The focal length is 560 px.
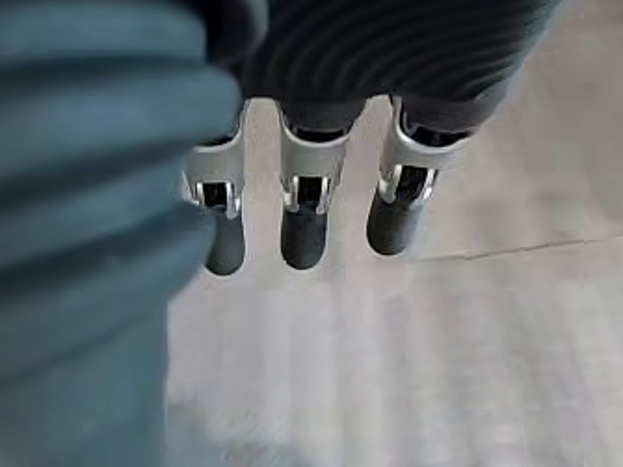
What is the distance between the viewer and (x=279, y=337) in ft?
1.996

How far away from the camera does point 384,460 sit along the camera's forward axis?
51.2 centimetres

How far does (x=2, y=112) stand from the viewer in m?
0.044

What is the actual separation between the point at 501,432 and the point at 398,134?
0.455 meters

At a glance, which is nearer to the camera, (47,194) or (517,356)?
(47,194)

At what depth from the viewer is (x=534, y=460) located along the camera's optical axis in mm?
490

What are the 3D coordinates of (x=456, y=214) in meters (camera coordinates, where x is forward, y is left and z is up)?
(0.662, -0.165, 0.019)

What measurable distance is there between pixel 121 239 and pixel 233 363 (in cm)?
56.6

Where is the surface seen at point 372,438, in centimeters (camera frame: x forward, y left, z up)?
(52.6, -5.8, -19.6)

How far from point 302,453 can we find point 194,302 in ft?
0.740

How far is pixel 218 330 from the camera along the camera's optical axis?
62.9 centimetres

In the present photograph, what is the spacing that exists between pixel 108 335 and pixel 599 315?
1.933 ft

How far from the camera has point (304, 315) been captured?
2.037ft

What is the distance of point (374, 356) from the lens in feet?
1.889

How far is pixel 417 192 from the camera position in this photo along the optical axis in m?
0.156

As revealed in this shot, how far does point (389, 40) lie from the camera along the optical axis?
0.078 metres

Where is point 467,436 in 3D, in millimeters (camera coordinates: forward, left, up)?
(513, -143, -187)

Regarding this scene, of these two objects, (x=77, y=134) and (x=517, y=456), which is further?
(x=517, y=456)

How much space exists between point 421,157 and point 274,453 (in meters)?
0.465

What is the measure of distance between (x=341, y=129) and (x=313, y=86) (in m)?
0.039

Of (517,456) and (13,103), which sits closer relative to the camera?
(13,103)
